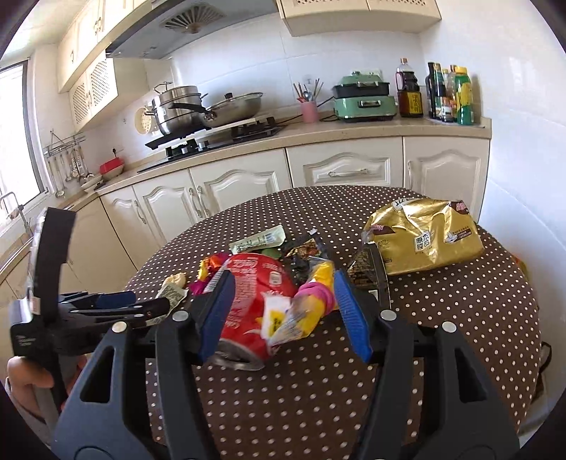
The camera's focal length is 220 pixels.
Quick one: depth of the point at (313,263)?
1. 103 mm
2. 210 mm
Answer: 2. 210 mm
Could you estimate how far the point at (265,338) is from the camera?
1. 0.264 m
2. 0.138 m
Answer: 2. 0.138 m
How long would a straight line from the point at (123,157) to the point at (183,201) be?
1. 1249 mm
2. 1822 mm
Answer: 1. 1249 mm
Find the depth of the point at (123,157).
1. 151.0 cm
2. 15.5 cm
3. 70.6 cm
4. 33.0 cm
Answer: 1. 151.0 cm
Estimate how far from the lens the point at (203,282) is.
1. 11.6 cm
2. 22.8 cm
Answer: 2. 22.8 cm
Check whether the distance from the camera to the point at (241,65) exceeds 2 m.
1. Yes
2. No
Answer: 2. No
